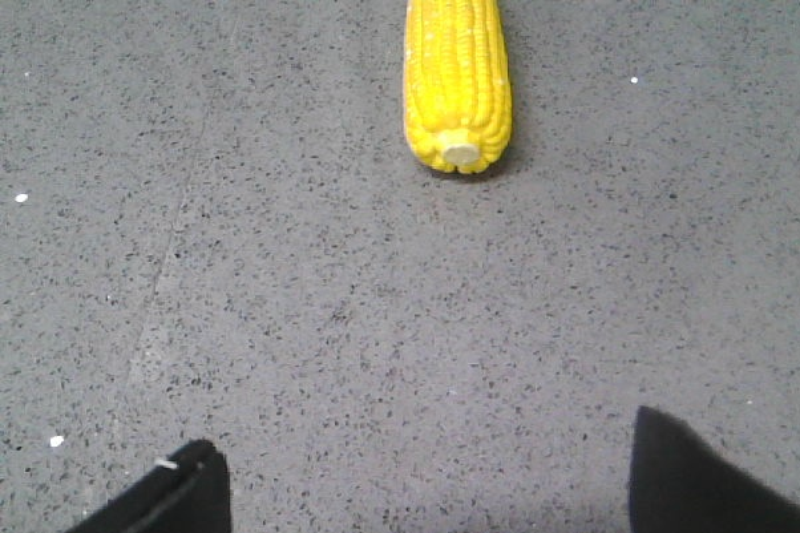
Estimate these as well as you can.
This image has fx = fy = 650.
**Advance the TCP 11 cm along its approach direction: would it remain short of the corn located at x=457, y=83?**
yes

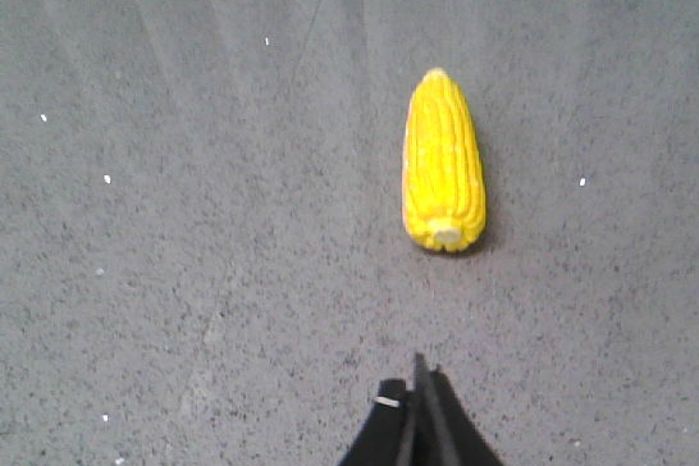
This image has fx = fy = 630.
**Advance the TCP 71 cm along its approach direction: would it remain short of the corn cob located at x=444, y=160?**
no

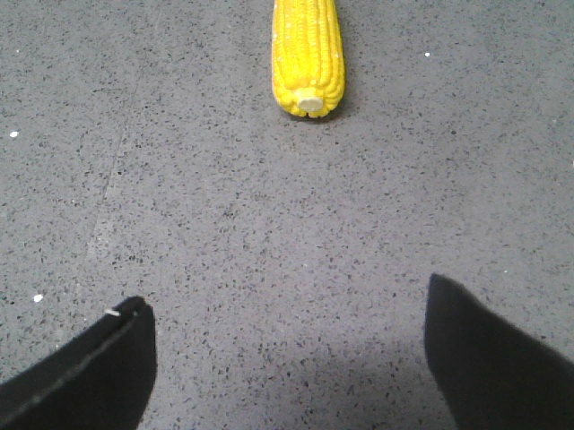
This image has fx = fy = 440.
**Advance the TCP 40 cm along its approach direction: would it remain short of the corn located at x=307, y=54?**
no

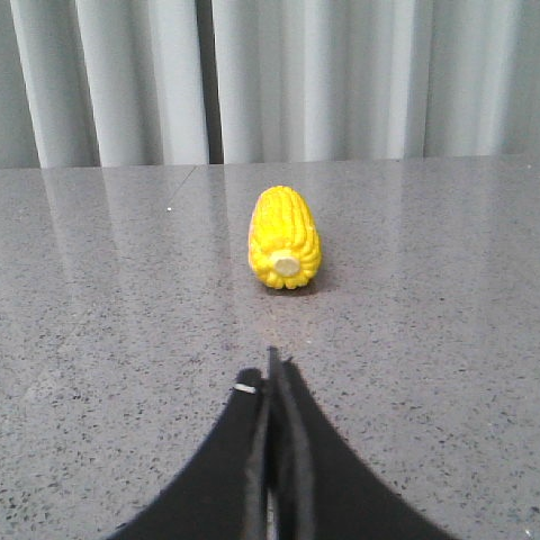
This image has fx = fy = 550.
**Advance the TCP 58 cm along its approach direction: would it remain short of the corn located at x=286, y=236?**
no

